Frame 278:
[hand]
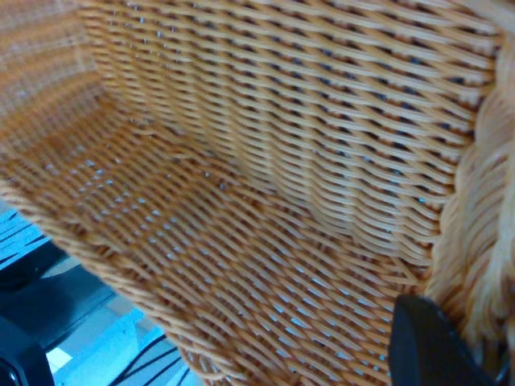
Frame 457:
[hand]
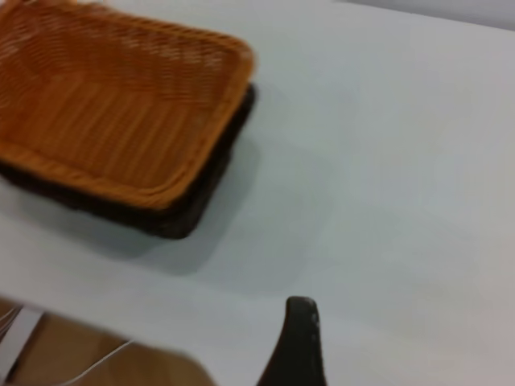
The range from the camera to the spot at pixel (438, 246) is 52.0 centimetres.
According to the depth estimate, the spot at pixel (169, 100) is 57.2 centimetres from the camera.
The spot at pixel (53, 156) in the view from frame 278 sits 31.8 centimetres from the camera.
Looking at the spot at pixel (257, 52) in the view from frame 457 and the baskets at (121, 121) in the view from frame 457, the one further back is the spot at pixel (257, 52) in the view from frame 457.
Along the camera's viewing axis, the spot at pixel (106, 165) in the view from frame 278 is 31.6 centimetres out.
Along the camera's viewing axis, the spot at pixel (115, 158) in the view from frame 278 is 32.0 centimetres out.
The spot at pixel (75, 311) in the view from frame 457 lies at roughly 49.5 centimetres from the camera.
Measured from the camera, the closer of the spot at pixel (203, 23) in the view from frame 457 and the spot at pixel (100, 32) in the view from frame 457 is the spot at pixel (100, 32) in the view from frame 457.
